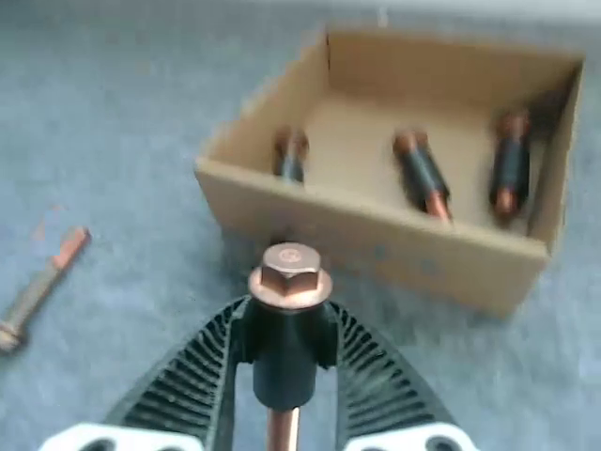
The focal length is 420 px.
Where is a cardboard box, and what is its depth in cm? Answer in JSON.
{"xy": [358, 85], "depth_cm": 30.1}
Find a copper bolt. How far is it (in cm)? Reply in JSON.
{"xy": [291, 281], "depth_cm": 10.3}
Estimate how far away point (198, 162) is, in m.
0.196
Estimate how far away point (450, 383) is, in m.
0.170
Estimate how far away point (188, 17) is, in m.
0.424
